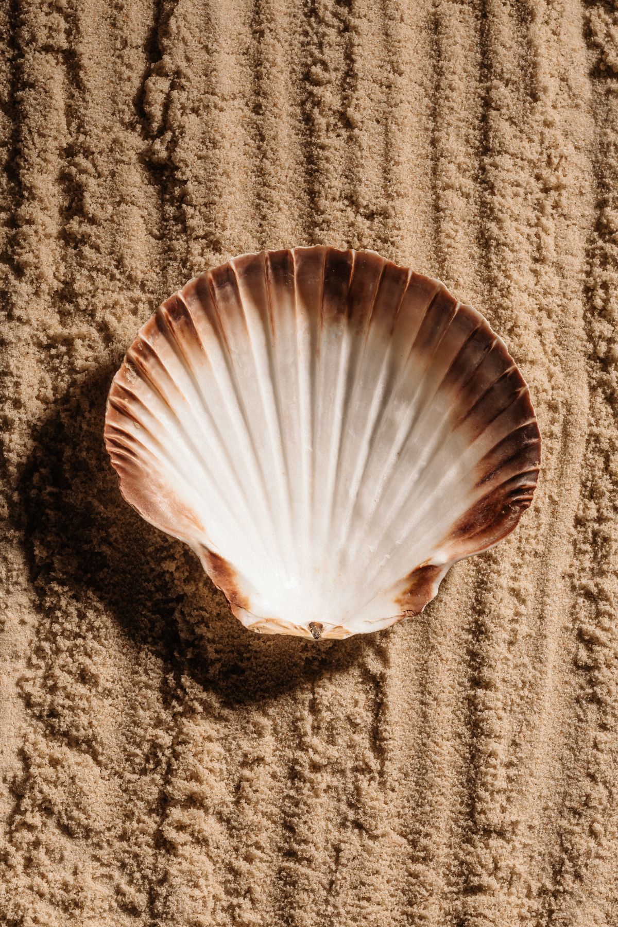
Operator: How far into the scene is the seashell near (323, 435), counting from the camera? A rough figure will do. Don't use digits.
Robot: Twenty-nine centimetres.
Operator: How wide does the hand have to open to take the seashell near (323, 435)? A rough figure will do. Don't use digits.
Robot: Eleven centimetres.
